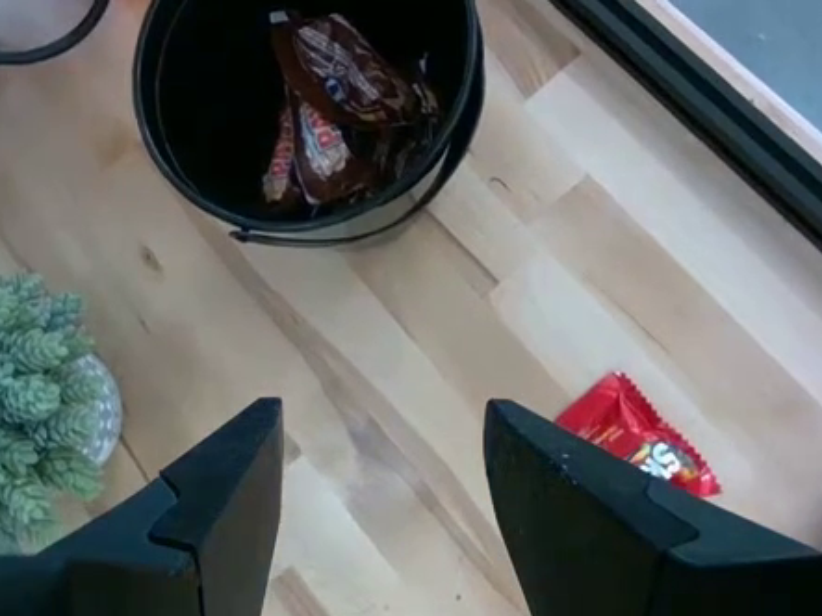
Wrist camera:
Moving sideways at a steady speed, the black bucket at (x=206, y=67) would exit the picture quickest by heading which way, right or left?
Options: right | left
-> left
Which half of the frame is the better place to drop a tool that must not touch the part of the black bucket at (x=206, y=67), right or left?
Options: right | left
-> right
